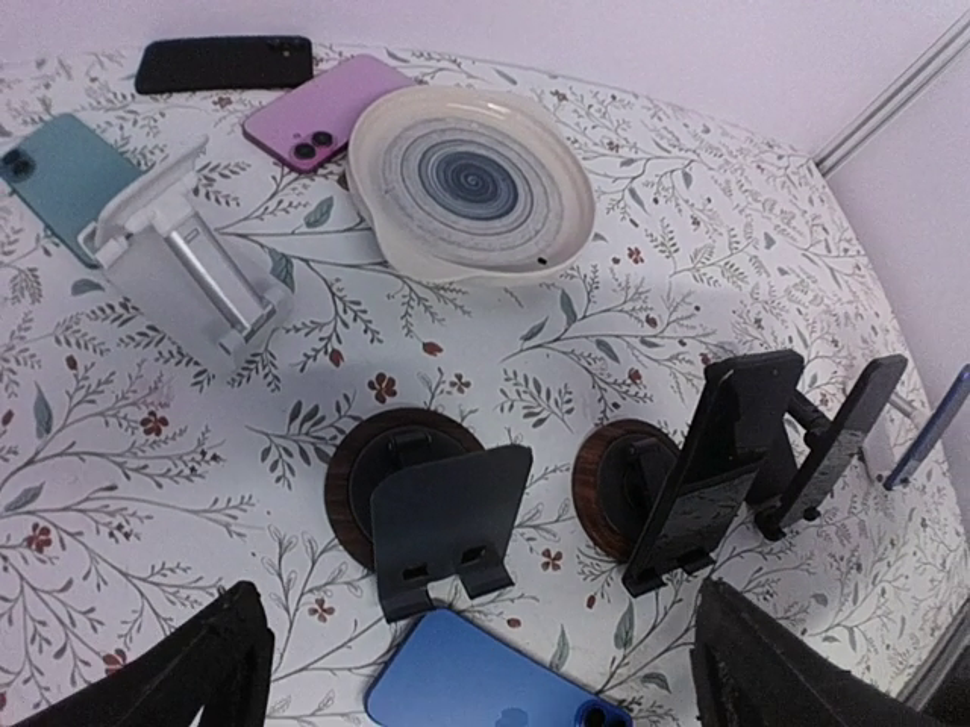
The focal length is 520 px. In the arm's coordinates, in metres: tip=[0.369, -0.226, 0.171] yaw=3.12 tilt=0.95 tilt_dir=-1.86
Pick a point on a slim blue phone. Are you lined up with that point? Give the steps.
Slim blue phone: pixel (452, 674)
Where the gripper would land if lowered straight down: (365, 600)
Gap right in the image ≈ 0.044 m
Gap up in the image ≈ -0.038 m
Image right, in the arm's axes = (cos(yaw), sin(yaw)) = (cos(3.12), sin(3.12)) = (-1.000, 0.022)
Image up, in the arm's axes = (-sin(yaw), cos(yaw)) = (-0.022, -1.000)
Move = gap right · image right + gap up · image up = 0.044 · (-1.000, 0.022) + (-0.038) · (-0.022, -1.000) = (-0.043, 0.039) m
Target = tip + move = (0.369, -0.226) + (-0.043, 0.039) = (0.326, -0.187) m
Distance to move = √((-0.043)² + 0.039²) = 0.058 m
Lined up (within 0.02 m)? 0.058 ≥ 0.02, so no
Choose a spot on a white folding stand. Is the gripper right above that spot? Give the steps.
White folding stand: pixel (217, 303)
Where the gripper would land if lowered straight down: (365, 600)
Gap right in the image ≈ -0.091 m
Gap up in the image ≈ 0.131 m
Image right, in the arm's axes = (cos(yaw), sin(yaw)) = (cos(3.12), sin(3.12)) = (-1.000, 0.022)
Image up, in the arm's axes = (-sin(yaw), cos(yaw)) = (-0.022, -1.000)
Move = gap right · image right + gap up · image up = -0.091 · (-1.000, 0.022) + 0.131 · (-0.022, -1.000) = (0.088, -0.133) m
Target = tip + move = (0.369, -0.226) + (0.088, -0.133) = (0.457, -0.359) m
Distance to move = √(0.088² + (-0.133)²) = 0.159 m
Lined up (within 0.02 m)? 0.159 ≥ 0.02, so no
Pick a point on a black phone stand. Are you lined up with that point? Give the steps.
Black phone stand: pixel (785, 496)
Where the gripper would land if lowered straight down: (365, 600)
Gap right in the image ≈ 0.268 m
Gap up in the image ≈ 0.055 m
Image right, in the arm's axes = (cos(yaw), sin(yaw)) = (cos(3.12), sin(3.12)) = (-1.000, 0.022)
Image up, in the arm's axes = (-sin(yaw), cos(yaw)) = (-0.022, -1.000)
Move = gap right · image right + gap up · image up = 0.268 · (-1.000, 0.022) + 0.055 · (-0.022, -1.000) = (-0.269, -0.049) m
Target = tip + move = (0.369, -0.226) + (-0.269, -0.049) = (0.100, -0.275) m
Distance to move = √((-0.269)² + (-0.049)²) = 0.273 m
Lined up (within 0.02 m)? 0.273 ≥ 0.02, so no
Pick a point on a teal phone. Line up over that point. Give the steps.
Teal phone: pixel (65, 173)
Where the gripper would land if lowered straight down: (365, 600)
Gap right in the image ≈ -0.238 m
Gap up in the image ≈ 0.227 m
Image right, in the arm's axes = (cos(yaw), sin(yaw)) = (cos(3.12), sin(3.12)) = (-1.000, 0.022)
Image up, in the arm's axes = (-sin(yaw), cos(yaw)) = (-0.022, -1.000)
Move = gap right · image right + gap up · image up = -0.238 · (-1.000, 0.022) + 0.227 · (-0.022, -1.000) = (0.233, -0.232) m
Target = tip + move = (0.369, -0.226) + (0.233, -0.232) = (0.602, -0.458) m
Distance to move = √(0.233² + (-0.232)²) = 0.329 m
Already lined up (within 0.02 m)? 0.329 ≥ 0.02, so no
